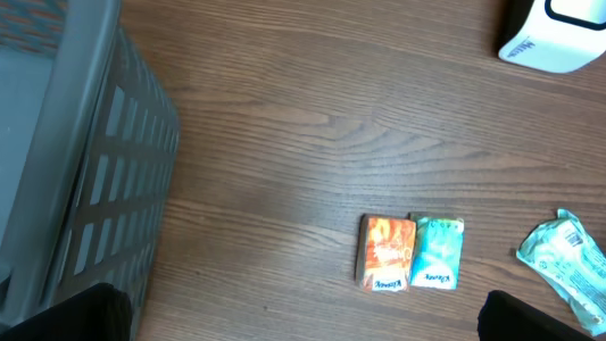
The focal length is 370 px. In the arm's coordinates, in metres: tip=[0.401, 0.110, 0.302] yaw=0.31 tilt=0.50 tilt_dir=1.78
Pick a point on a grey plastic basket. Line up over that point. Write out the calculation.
Grey plastic basket: at (57, 117)
Spot straight below the gripper: (282, 219)
Error right in the picture ≈ -0.075 m
Error up in the picture ≈ 0.052 m
Picture right, in the arm's axes = (cos(yaw), sin(yaw)) = (cos(0.31), sin(0.31)) = (0.952, 0.305)
Picture up, in the arm's axes = (-sin(yaw), cos(yaw)) = (-0.305, 0.952)
Move = error right × picture right + error up × picture up = -0.075 × (0.952, 0.305) + 0.052 × (-0.305, 0.952) = (-0.087, 0.027) m
Goal = tip + move = (0.401, 0.110) + (-0.087, 0.027) = (0.314, 0.137) m
Distance to move = √((-0.087)² + 0.027²) = 0.091 m
Lined up already (within 0.02 m)? 0.091 ≥ 0.02, so no
